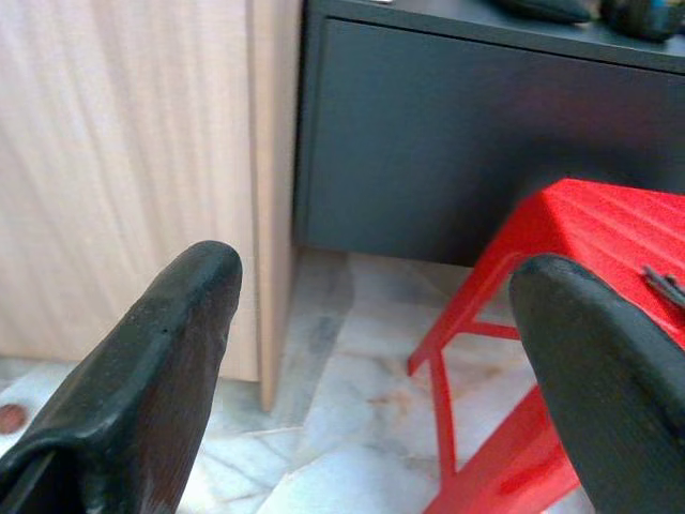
I want to know how far the stool at (600, 230) is from the camera.
About 41.7 centimetres.
quick q: point (501, 495) under 88 centimetres from the cam? Write 1 for yes and 0 for no.
1
If I'm looking through this camera, how far away is point (354, 362)?
Depth: 78.2 centimetres.
I wonder if point (25, 67) is further away from the camera than point (26, 362). Write 1 for yes and 0 for no.
0
